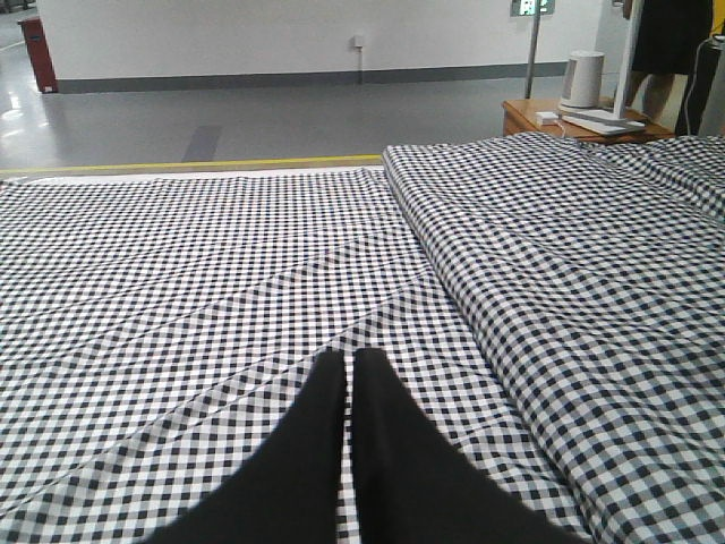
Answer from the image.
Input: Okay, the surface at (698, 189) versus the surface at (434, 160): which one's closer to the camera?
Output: The surface at (698, 189) sits closer.
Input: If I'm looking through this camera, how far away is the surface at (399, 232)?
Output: The surface at (399, 232) sits about 45.4 in away.
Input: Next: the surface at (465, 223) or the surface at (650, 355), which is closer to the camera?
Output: The surface at (650, 355), I think.
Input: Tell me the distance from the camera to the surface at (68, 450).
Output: The camera is 26.4 in from the surface at (68, 450).
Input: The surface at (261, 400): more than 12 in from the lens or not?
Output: Yes
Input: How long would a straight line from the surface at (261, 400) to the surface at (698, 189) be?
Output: It comes to 38.5 in.
